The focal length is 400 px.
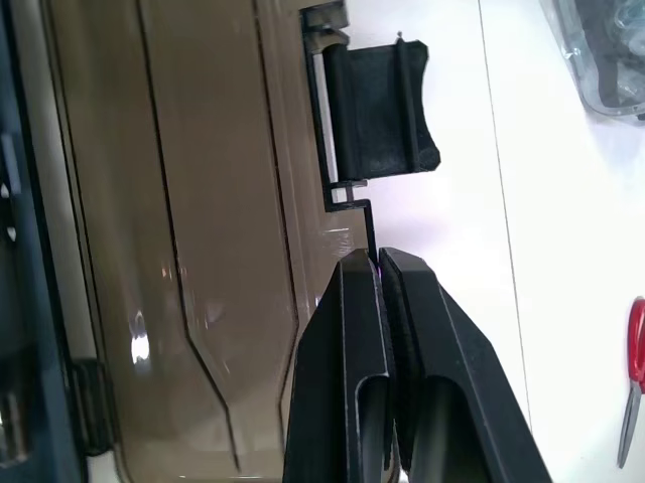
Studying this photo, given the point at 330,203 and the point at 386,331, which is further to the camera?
the point at 330,203

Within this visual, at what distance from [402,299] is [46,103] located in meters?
0.12

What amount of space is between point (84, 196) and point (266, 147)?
0.188 ft

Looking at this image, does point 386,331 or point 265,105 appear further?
point 265,105

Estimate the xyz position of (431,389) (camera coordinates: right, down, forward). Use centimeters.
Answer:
(1.7, 2.2, 5.8)

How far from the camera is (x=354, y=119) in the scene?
11.0 centimetres

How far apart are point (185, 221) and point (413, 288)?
0.08m

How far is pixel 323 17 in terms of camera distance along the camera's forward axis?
0.12 meters

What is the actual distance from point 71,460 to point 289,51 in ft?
0.46

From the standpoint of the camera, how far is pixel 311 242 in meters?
0.12

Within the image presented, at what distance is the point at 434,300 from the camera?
0.232ft

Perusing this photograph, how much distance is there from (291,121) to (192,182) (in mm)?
36

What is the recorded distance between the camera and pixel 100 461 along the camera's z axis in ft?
0.40

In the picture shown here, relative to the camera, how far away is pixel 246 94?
12.2 cm

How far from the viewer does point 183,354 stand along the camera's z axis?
0.13 m

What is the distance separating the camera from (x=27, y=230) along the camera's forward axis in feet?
0.38

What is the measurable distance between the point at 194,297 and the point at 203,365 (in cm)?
2.2

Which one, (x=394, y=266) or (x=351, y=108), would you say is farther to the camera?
(x=351, y=108)

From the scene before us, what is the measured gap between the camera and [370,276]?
0.253ft

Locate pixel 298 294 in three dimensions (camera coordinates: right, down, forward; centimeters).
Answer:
(-0.6, 1.7, 12.6)

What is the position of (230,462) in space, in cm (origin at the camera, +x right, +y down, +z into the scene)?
(-2.9, 7.4, 13.1)
